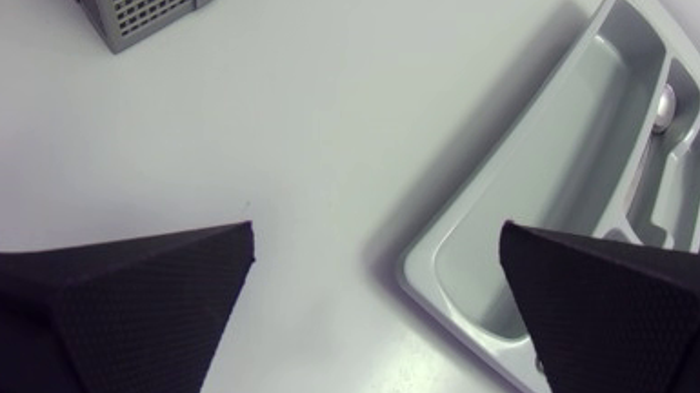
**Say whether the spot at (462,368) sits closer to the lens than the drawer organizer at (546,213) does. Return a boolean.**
True

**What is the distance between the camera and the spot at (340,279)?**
224 millimetres

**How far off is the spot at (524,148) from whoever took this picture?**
281 millimetres

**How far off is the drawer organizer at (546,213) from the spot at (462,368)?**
123 millimetres

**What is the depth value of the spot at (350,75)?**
262 millimetres

